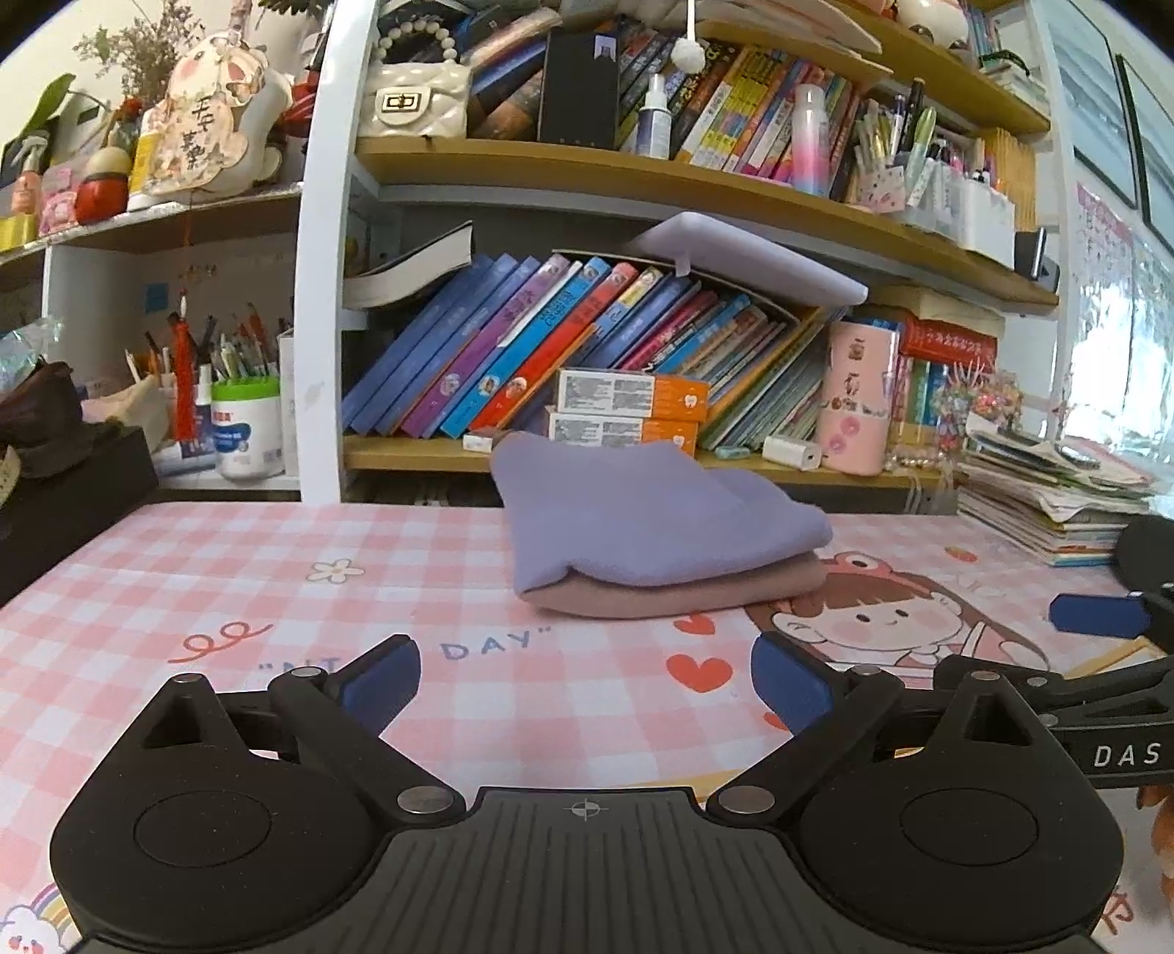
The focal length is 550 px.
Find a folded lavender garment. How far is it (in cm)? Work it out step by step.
Position in the image: (646, 522)
Edges: (505, 521), (828, 544)
Apparent span = √((828 - 505)² + (544 - 521)²) = 324 px
Actual span ≈ 19.5 cm
Distance = focal length × actual span / apparent span = 550 × 19.5 / 324 = 33.1 cm
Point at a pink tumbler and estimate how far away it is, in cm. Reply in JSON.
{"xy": [855, 395], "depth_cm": 51.9}
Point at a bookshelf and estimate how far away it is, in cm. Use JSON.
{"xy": [422, 454], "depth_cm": 47.8}
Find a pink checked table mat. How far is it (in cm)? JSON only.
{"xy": [219, 579], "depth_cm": 29.5}
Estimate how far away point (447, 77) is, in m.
0.36
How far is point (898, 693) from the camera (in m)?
0.08
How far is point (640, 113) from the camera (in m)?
0.44
